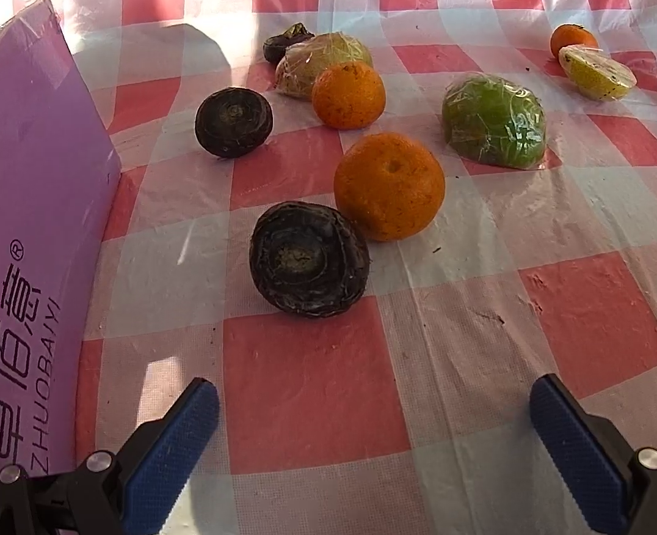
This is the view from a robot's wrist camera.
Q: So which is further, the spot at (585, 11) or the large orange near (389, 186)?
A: the spot at (585, 11)
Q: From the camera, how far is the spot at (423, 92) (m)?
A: 0.215 metres
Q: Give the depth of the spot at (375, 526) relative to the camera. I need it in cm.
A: 8.9 centimetres
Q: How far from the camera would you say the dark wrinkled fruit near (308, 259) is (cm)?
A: 11.9 centimetres
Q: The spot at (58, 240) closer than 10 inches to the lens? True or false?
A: true
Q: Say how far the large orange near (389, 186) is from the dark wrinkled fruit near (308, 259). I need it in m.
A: 0.037 metres
